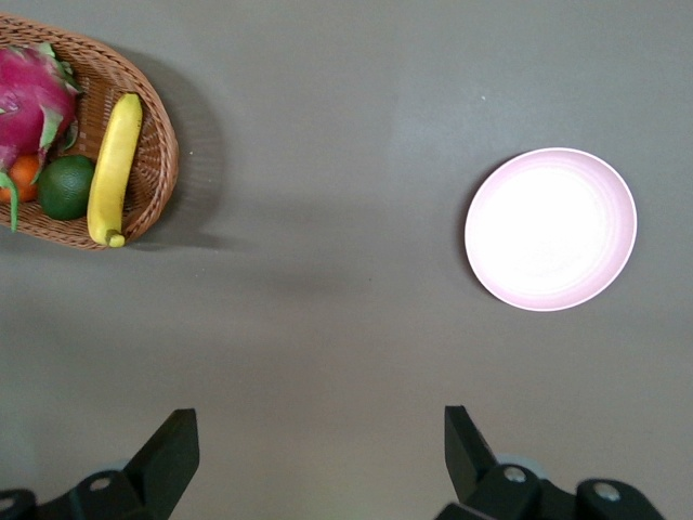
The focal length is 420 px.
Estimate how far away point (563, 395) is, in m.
0.57
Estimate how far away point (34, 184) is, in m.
0.51
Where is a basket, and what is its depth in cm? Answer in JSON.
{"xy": [104, 73], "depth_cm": 50.3}
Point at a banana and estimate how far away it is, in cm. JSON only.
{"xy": [119, 145], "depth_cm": 50.2}
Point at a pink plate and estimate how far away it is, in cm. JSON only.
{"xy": [552, 224], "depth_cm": 51.3}
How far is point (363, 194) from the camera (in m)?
0.54
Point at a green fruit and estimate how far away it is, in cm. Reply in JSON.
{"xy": [66, 178], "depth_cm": 49.5}
